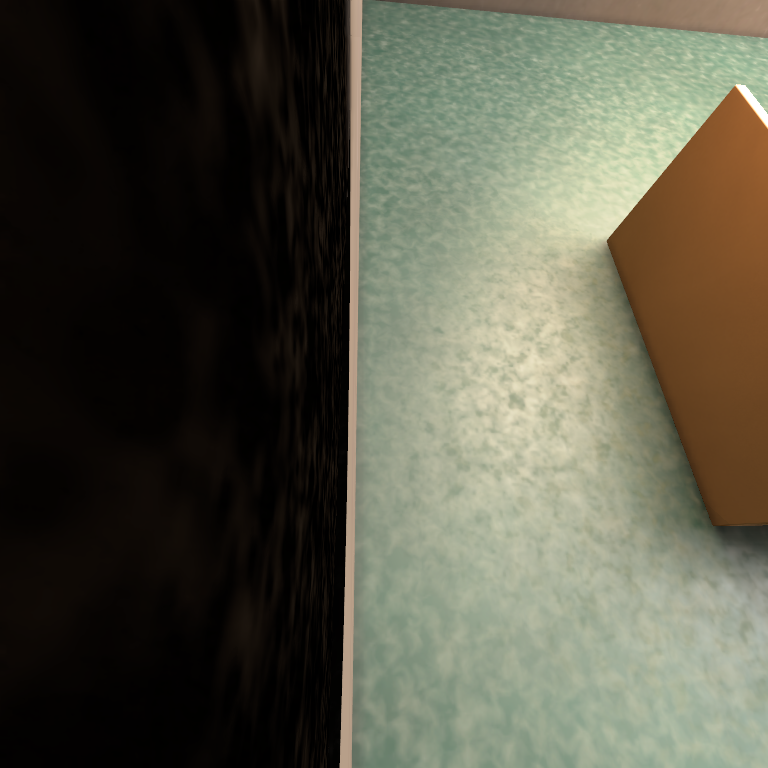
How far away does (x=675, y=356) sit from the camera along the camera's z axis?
1136mm

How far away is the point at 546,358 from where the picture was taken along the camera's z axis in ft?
3.954

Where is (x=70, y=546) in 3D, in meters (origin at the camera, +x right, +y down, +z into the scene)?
(-0.056, 0.029, 0.063)

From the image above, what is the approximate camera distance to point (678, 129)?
6.074 feet

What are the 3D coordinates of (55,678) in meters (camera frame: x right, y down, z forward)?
(-0.056, 0.050, 0.060)

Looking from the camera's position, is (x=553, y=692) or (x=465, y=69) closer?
(x=553, y=692)

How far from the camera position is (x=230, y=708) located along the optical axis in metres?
0.146

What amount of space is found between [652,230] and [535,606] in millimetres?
1276

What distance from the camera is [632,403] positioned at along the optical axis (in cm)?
115.8

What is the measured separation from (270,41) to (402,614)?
1.017 m

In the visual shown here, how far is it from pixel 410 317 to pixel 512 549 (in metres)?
0.776

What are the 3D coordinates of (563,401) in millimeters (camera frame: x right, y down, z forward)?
(581, 57, 1142)

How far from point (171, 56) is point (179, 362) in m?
0.081

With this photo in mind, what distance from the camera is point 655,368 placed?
3.974 ft

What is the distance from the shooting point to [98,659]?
0.070 metres

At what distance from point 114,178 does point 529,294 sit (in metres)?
1.409

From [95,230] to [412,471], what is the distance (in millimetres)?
996

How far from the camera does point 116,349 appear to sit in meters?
0.074

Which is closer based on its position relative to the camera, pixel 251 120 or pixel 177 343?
pixel 177 343

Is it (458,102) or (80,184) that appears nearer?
(80,184)

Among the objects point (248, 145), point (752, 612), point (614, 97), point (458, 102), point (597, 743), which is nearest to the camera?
point (248, 145)

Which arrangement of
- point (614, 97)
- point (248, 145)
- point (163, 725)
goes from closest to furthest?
point (163, 725)
point (248, 145)
point (614, 97)

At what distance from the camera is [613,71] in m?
2.052
